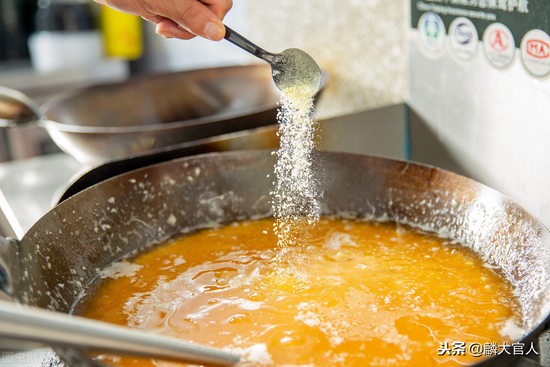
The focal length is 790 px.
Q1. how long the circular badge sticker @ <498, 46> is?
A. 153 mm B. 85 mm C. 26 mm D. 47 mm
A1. D

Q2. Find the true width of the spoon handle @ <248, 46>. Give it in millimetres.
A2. 10 mm

